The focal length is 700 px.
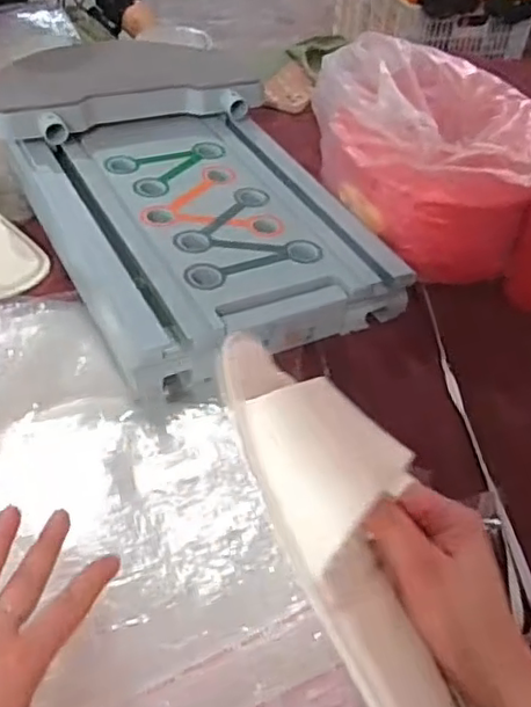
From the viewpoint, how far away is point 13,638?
1.196 ft

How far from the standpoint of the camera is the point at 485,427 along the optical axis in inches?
26.46

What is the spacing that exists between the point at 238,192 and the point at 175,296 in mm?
202

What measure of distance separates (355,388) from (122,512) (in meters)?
0.290

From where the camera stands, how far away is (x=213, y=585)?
1.544 feet

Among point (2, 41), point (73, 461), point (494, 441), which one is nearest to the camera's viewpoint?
point (73, 461)

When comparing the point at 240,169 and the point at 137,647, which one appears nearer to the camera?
the point at 137,647

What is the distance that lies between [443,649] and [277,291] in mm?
384

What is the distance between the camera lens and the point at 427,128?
2.309 feet

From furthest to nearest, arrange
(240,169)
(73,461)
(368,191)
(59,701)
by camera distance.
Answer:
(240,169)
(368,191)
(73,461)
(59,701)

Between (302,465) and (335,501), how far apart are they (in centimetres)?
2.3

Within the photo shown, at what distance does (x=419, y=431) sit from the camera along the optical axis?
669mm

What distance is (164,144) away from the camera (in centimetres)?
85.2

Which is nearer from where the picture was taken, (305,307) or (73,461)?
(73,461)

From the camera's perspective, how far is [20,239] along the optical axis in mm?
803

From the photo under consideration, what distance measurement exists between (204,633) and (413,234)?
0.480 m

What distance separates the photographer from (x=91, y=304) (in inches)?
26.59

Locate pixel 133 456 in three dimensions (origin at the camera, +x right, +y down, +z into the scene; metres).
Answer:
(-0.103, 0.079, 0.549)

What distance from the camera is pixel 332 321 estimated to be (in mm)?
688

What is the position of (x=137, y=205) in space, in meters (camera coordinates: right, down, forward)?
(-0.138, -0.160, 0.744)

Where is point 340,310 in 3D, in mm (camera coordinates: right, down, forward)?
(74, -44, 686)

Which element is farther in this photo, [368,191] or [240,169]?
[240,169]

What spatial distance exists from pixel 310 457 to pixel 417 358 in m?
0.381
